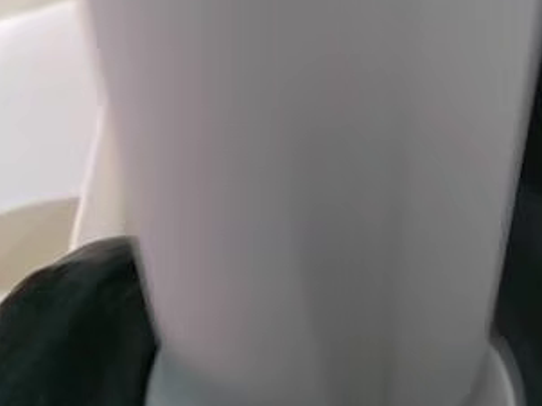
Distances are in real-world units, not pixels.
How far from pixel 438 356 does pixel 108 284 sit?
3.5 cm

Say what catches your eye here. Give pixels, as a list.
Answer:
- white leg (311, 121)

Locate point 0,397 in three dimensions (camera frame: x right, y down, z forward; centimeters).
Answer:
(-2.3, 1.7, 6.6)

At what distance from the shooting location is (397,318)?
64 millimetres

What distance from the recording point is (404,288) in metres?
0.06

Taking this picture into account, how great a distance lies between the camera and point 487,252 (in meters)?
0.07

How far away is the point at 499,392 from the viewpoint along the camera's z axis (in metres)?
0.08

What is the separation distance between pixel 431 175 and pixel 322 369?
21mm

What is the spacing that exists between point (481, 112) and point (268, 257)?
0.070 ft

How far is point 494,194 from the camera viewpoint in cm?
6.4

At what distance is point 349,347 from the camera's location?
65mm

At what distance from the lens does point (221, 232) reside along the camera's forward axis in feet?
0.20

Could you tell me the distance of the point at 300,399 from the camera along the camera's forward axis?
0.07 metres

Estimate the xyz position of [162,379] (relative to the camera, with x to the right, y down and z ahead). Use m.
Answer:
(-0.011, 0.019, 0.078)
